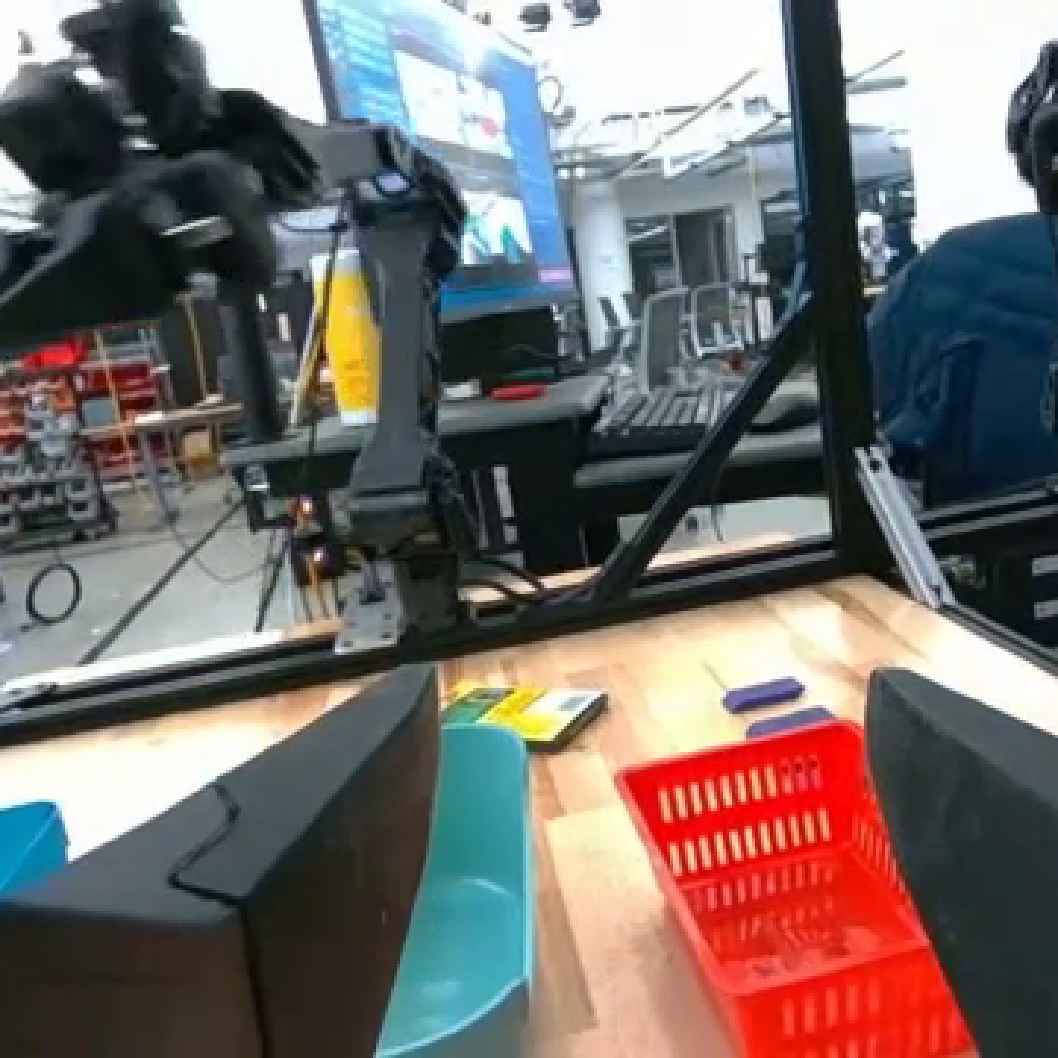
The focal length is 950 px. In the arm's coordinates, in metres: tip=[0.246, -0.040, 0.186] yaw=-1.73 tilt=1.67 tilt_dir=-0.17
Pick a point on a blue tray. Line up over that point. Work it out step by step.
Blue tray: at (462, 983)
Where the gripper would land: below the picture
Gap right in the picture ≈ -0.081 m
Gap up in the picture ≈ 0.213 m
Picture right, in the arm's axes = (cos(yaw), sin(yaw)) = (cos(-1.73), sin(-1.73)) = (-0.159, -0.987)
Picture up, in the arm's axes = (-sin(yaw), cos(yaw)) = (0.987, -0.159)
Move = gap right * picture right + gap up * picture up = -0.081 * (-0.159, -0.987) + 0.213 * (0.987, -0.159) = (0.223, 0.046) m
New position = tip + move = (0.246, -0.040) + (0.223, 0.046) = (0.469, 0.006) m
Distance to move = sqrt(0.223^2 + 0.046^2) = 0.228 m
Lined up before moving (within 0.02 m)? 0.228 >= 0.02, so no
